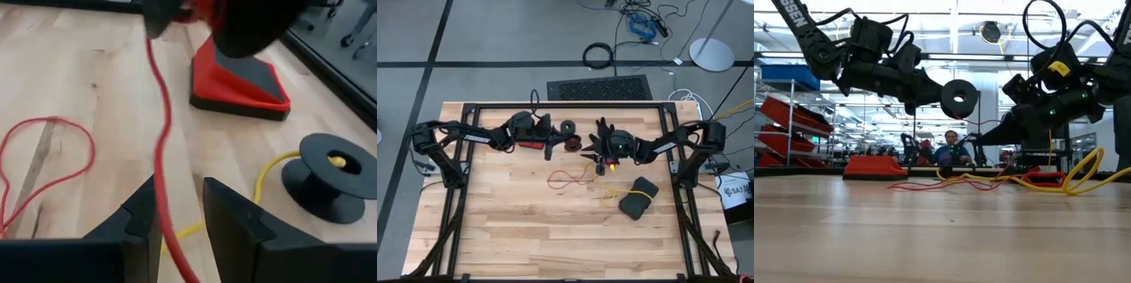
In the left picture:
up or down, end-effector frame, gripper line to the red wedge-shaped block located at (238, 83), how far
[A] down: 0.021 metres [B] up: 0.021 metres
[B] up: 0.021 metres
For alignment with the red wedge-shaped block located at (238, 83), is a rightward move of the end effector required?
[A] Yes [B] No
[A] Yes
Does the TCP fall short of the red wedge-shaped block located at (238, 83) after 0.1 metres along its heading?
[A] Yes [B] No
[A] Yes
